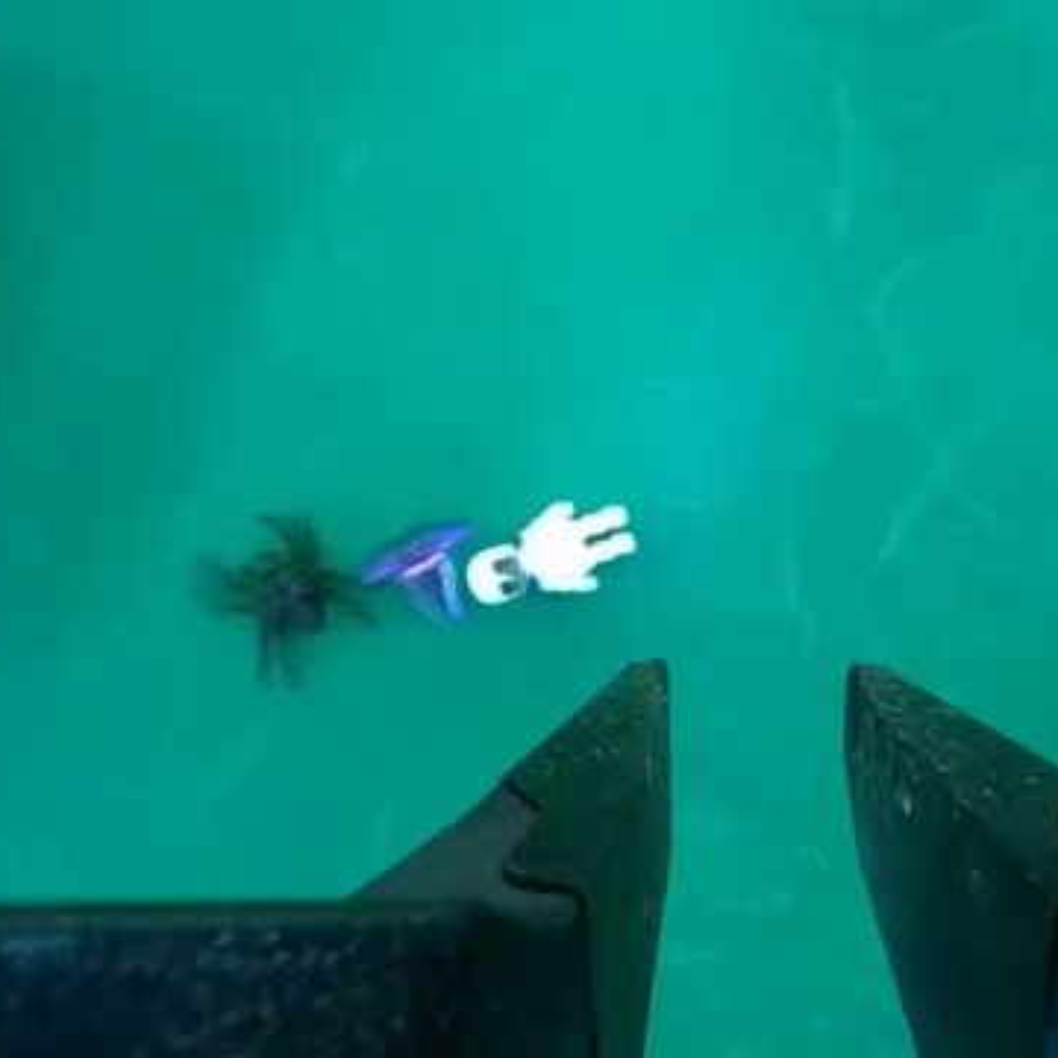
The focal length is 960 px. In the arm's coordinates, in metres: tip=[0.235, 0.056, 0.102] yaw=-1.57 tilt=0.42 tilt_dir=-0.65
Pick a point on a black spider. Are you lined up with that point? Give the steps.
Black spider: pixel (286, 586)
Going straight down, the gripper lands at: (597, 613)
Gap right in the picture ≈ -0.064 m
Gap up in the picture ≈ 0.007 m
Picture right, in the arm's axes = (cos(yaw), sin(yaw)) = (cos(-1.57), sin(-1.57)) = (0.001, -1.000)
Picture up, in the arm's axes = (-sin(yaw), cos(yaw)) = (1.000, 0.001)
Move = gap right × picture right + gap up × picture up = -0.064 × (0.001, -1.000) + 0.007 × (1.000, 0.001) = (0.007, 0.064) m
Goal = tip + move = (0.235, 0.056) + (0.007, 0.064) = (0.242, 0.120) m
Distance to move = √(0.007² + 0.064²) = 0.064 m
Lined up (within 0.02 m)? 0.064 ≥ 0.02, so no
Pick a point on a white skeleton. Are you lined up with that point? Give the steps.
White skeleton: pixel (571, 542)
Going straight down, the gripper lands at: (597, 613)
Gap right in the picture ≈ -0.007 m
Gap up in the picture ≈ 0.016 m
Picture right, in the arm's axes = (cos(yaw), sin(yaw)) = (cos(-1.57), sin(-1.57)) = (0.001, -1.000)
Picture up, in the arm's axes = (-sin(yaw), cos(yaw)) = (1.000, 0.001)
Move = gap right × picture right + gap up × picture up = -0.007 × (0.001, -1.000) + 0.016 × (1.000, 0.001) = (0.016, 0.007) m
Goal = tip + move = (0.235, 0.056) + (0.016, 0.007) = (0.251, 0.063) m
Distance to move = √(0.016² + 0.007²) = 0.017 m
Lined up (within 0.02 m)? 0.017 < 0.02, so yes
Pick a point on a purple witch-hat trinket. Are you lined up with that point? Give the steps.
Purple witch-hat trinket: pixel (415, 562)
Going straight down, the gripper lands at: (597, 613)
Gap right in the picture ≈ -0.039 m
Gap up in the picture ≈ 0.012 m
Picture right, in the arm's axes = (cos(yaw), sin(yaw)) = (cos(-1.57), sin(-1.57)) = (0.001, -1.000)
Picture up, in the arm's axes = (-sin(yaw), cos(yaw)) = (1.000, 0.001)
Move = gap right × picture right + gap up × picture up = -0.039 × (0.001, -1.000) + 0.012 × (1.000, 0.001) = (0.012, 0.039) m
Goal = tip + move = (0.235, 0.056) + (0.012, 0.039) = (0.247, 0.095) m
Distance to move = √(0.012² + 0.039²) = 0.041 m
Lined up (within 0.02 m)? 0.041 ≥ 0.02, so no
